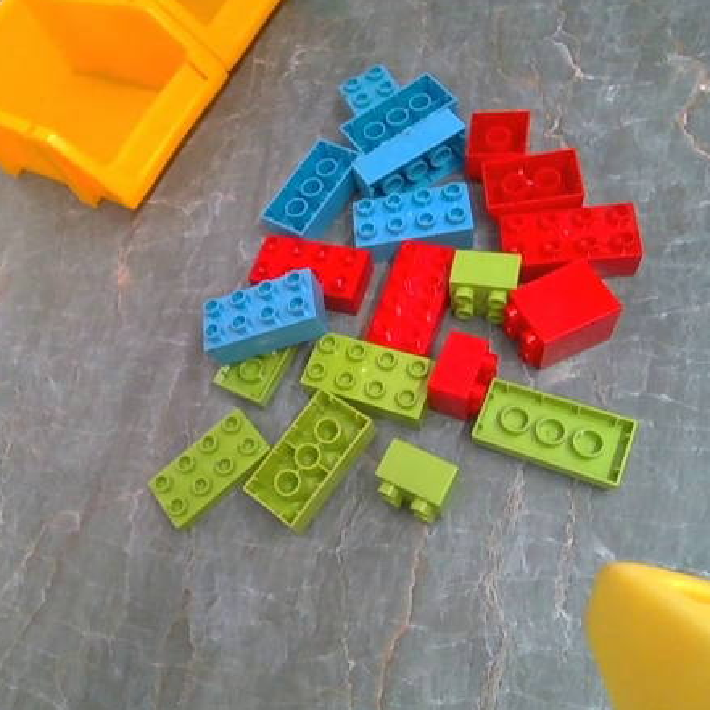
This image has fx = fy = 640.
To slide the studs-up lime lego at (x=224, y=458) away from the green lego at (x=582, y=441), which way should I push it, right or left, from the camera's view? left
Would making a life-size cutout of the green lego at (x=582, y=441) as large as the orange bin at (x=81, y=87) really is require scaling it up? yes
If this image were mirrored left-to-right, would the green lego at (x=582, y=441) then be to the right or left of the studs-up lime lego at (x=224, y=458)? left
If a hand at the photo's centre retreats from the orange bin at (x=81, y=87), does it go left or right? right
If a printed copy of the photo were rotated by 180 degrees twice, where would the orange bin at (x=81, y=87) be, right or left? left
